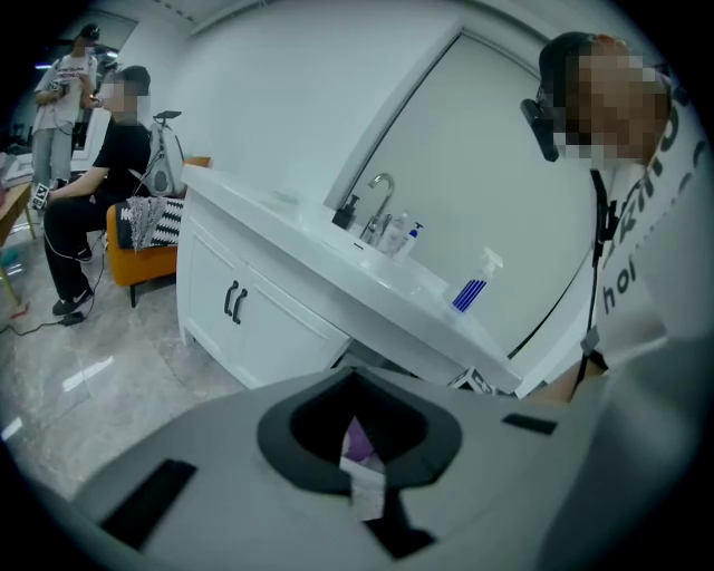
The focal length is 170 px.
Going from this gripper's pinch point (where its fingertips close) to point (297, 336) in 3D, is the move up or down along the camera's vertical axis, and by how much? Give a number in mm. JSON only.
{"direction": "down", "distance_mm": 67}

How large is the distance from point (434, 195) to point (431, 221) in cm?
13.8

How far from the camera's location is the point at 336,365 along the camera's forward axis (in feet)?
1.304

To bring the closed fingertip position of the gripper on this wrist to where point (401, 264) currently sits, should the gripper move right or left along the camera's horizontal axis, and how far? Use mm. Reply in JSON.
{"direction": "right", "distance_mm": 177}

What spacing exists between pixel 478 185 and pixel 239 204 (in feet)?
3.419

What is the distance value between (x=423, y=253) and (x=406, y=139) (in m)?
0.634

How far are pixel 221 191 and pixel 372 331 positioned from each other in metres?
0.443

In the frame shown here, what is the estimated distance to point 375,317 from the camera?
1.050ft

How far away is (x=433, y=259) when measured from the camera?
86.9cm

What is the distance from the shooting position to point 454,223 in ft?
2.583

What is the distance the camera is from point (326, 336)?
360 millimetres

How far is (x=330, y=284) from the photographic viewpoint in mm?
319

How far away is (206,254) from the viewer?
0.389m

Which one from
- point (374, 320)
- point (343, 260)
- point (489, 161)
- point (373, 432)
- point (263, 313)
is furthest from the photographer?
point (489, 161)

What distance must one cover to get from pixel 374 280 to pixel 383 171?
813 mm

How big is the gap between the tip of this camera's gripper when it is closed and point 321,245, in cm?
20.6

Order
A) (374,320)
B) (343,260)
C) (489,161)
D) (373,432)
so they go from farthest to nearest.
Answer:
(489,161), (374,320), (343,260), (373,432)

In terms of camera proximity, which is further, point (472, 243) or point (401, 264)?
point (472, 243)

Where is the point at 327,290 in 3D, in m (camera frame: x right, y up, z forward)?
(-0.054, -0.009, 0.325)

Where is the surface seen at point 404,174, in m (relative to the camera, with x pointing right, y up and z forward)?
(0.260, 0.588, 0.773)

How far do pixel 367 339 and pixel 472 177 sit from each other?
969 millimetres

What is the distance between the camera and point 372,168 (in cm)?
80.1

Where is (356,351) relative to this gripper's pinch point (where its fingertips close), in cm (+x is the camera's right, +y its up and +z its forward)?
(-0.4, -11.5, 30.1)

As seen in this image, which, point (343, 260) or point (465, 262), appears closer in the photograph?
point (343, 260)

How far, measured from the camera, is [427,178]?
75.2 cm

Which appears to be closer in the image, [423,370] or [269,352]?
[423,370]

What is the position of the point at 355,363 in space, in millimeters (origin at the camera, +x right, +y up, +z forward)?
(1, -201, 415)
